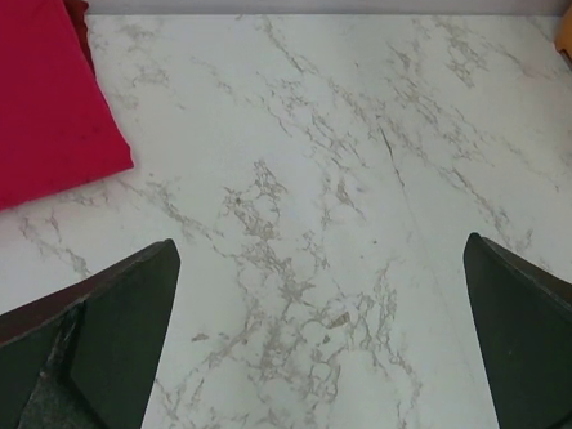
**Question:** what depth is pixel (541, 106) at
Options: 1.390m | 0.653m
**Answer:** 0.653m

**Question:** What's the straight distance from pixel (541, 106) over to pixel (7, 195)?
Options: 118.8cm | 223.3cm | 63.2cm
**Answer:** 63.2cm

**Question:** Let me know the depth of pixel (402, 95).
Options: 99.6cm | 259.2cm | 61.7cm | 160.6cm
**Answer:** 61.7cm

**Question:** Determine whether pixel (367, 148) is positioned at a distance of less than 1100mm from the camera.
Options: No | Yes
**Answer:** Yes

